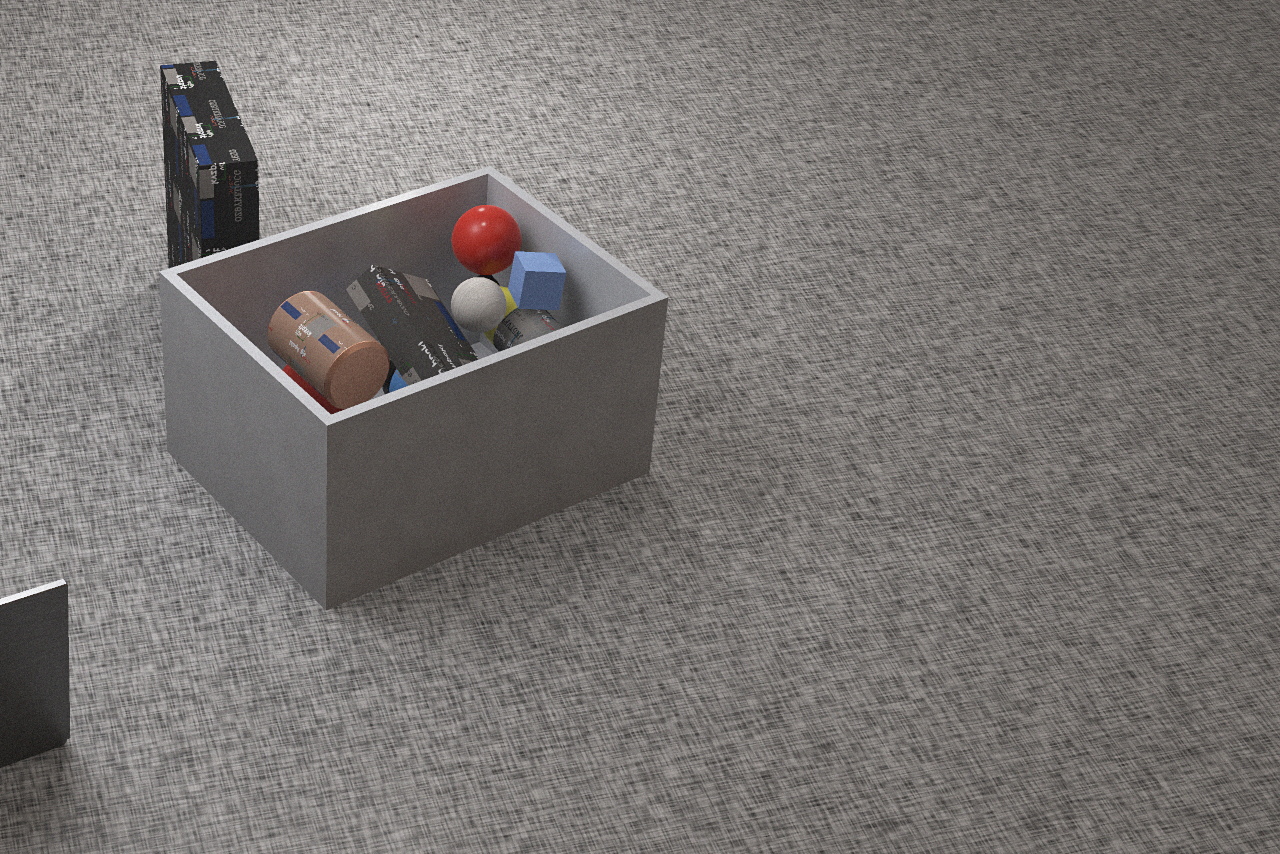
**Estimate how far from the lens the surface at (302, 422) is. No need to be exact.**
7 ft.

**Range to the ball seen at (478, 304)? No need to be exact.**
8 ft.

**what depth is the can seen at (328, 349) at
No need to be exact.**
7 ft.

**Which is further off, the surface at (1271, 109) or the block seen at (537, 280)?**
The surface at (1271, 109).

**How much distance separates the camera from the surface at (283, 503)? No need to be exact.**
7 ft.

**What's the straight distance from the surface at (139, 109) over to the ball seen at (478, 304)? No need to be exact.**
3 ft.

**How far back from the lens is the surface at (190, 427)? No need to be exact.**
8 ft.

